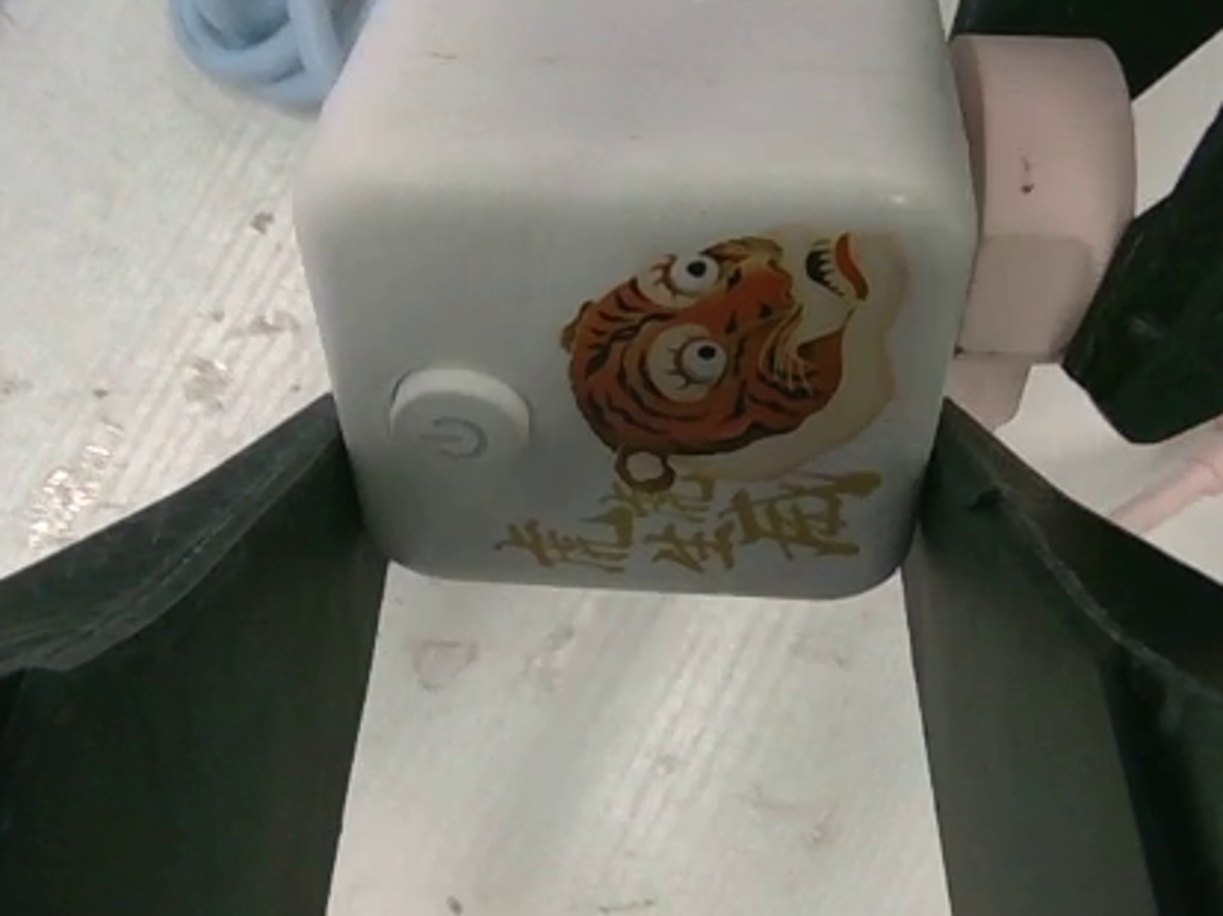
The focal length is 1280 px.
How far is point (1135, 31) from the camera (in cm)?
15.1
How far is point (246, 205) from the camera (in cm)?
25.4
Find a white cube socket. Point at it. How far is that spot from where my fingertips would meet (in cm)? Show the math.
Where the fingertips would meet: pixel (643, 415), depth ≈ 14.9 cm
White cube socket: pixel (636, 223), depth ≈ 10.1 cm
Ahead = object depth - fingertip depth = 10.1 - 14.9 = -4.8 cm
Right of the fingertips ≈ 0.1 cm
Down from the fingertips ≈ -2.1 cm
Straight-line distance = sqrt(ahead^2 + right^2 + down^2) = sqrt((-4.8)^2 + 0.1^2 + (-2.1)^2) = 5.2 cm
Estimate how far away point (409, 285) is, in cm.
10.5
